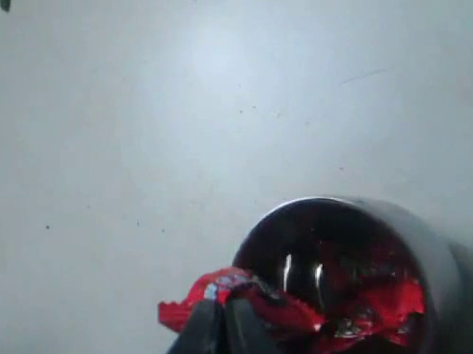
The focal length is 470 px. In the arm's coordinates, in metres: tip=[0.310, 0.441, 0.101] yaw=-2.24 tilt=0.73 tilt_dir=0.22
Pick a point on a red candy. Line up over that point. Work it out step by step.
Red candy: at (209, 294)
Where the gripper would land: (337, 303)
Gap right in the picture ~ -0.002 m
Gap up in the picture ~ 0.010 m
Picture right, in the arm's axes = (cos(yaw), sin(yaw)) = (cos(-2.24), sin(-2.24)) = (-0.620, -0.784)
Picture up, in the arm's axes = (-sin(yaw), cos(yaw)) = (0.784, -0.620)
Move = gap right * picture right + gap up * picture up = -0.002 * (-0.620, -0.784) + 0.010 * (0.784, -0.620) = (0.009, -0.005) m
Goal = tip + move = (0.310, 0.441) + (0.009, -0.005) = (0.319, 0.436) m
Length of the move = sqrt(0.009**2 + (-0.005)**2) = 0.010 m
Lined up to begin with (within 0.02 m)? 0.010 < 0.02, so yes
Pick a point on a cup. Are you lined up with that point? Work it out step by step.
Cup: at (432, 249)
Where the gripper would land: (337, 303)
Gap right in the picture ~ 0.038 m
Gap up in the picture ~ 0.023 m
Picture right, in the arm's axes = (cos(yaw), sin(yaw)) = (cos(-2.24), sin(-2.24)) = (-0.620, -0.784)
Picture up, in the arm's axes = (-sin(yaw), cos(yaw)) = (0.784, -0.620)
Move = gap right * picture right + gap up * picture up = 0.038 * (-0.620, -0.784) + 0.023 * (0.784, -0.620) = (-0.006, -0.044) m
Goal = tip + move = (0.310, 0.441) + (-0.006, -0.044) = (0.304, 0.397) m
Length of the move = sqrt((-0.006)**2 + (-0.044)**2) = 0.044 m
Lined up (within 0.02 m)? 0.044 >= 0.02, so no
